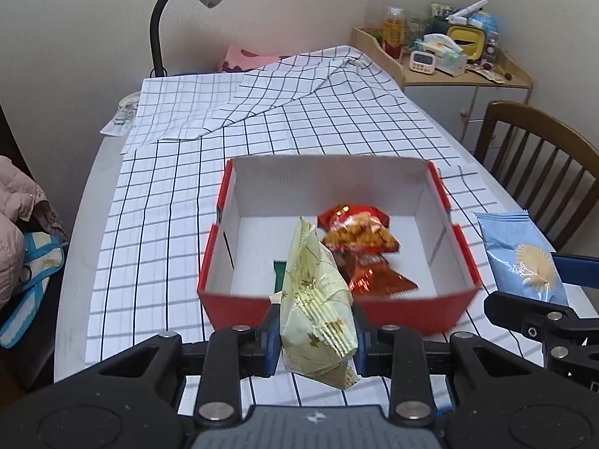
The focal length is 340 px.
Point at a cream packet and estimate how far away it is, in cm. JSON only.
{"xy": [317, 330], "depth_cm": 12.6}
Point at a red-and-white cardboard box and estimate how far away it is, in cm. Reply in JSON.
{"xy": [265, 193], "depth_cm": 48.3}
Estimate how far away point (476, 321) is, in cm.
39.9
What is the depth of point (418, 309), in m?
0.318
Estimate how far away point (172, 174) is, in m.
0.586
